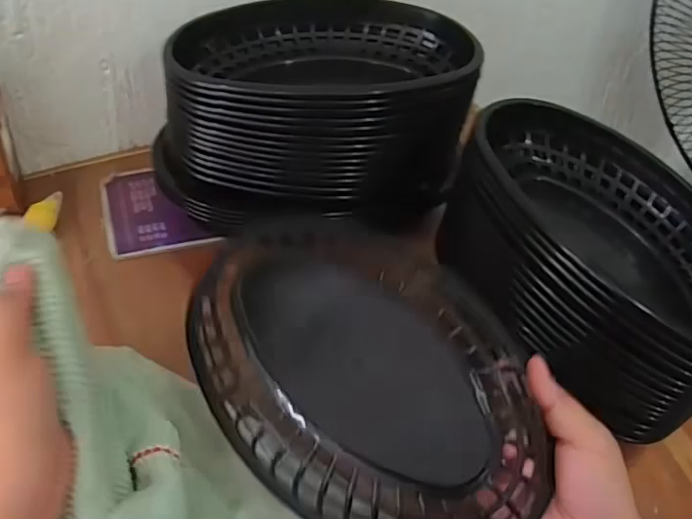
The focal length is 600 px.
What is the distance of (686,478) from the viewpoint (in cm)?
39.1

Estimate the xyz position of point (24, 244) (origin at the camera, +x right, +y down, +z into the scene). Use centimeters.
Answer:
(-15.8, -1.0, 26.7)

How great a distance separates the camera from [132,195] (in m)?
0.492

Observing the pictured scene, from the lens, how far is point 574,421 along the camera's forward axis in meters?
0.274

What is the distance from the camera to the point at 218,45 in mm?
450

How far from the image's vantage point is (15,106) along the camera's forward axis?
1.493ft

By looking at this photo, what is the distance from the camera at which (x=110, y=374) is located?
33.6 centimetres

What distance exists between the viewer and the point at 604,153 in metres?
0.405

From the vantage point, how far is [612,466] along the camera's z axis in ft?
0.867

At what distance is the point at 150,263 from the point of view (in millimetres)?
455

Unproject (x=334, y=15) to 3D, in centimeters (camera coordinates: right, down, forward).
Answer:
(-0.2, -20.1, 46.7)

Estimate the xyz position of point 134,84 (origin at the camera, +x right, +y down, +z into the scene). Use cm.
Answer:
(-18.2, -16.1, 50.0)
